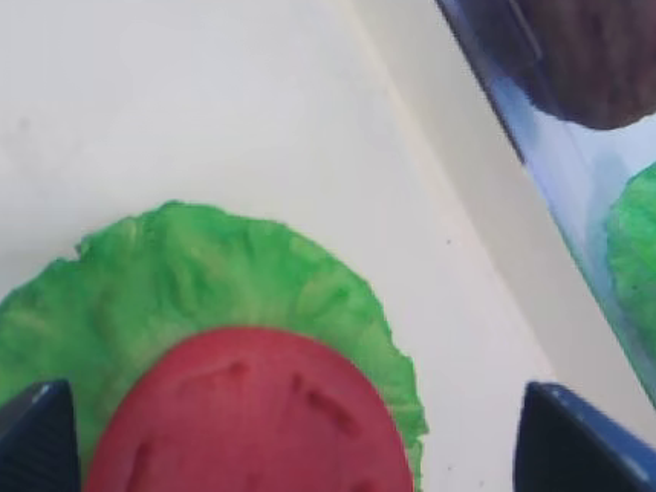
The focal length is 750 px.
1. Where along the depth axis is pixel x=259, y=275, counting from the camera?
approximately 19.4 centimetres
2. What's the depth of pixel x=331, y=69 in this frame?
approximately 24.0 centimetres
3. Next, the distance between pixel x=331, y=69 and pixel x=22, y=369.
approximately 13.3 centimetres
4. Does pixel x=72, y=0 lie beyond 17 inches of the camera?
no
